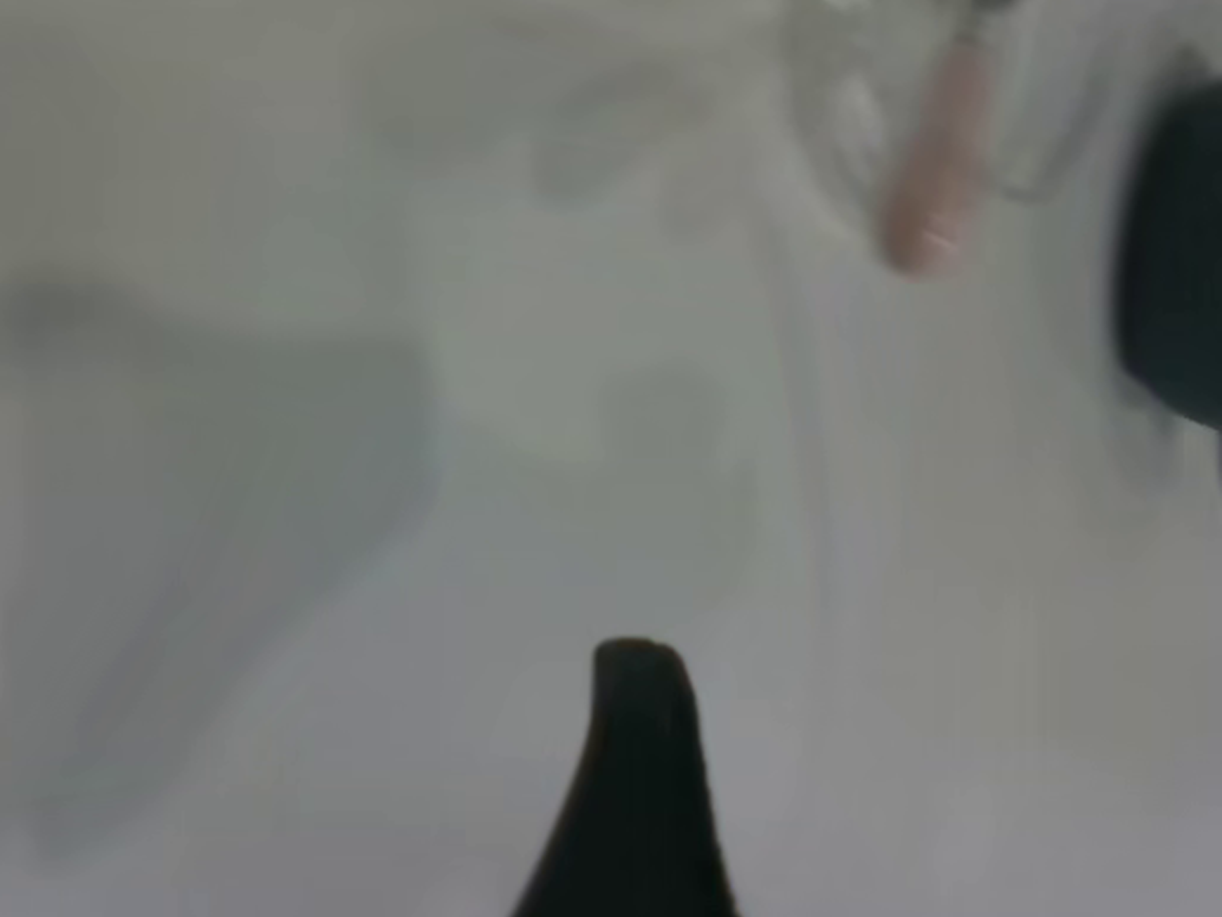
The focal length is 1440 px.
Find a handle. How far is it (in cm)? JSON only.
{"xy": [934, 197], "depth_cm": 28.1}
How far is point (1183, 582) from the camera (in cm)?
46.6
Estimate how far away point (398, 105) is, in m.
0.171
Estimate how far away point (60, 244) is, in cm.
14.0
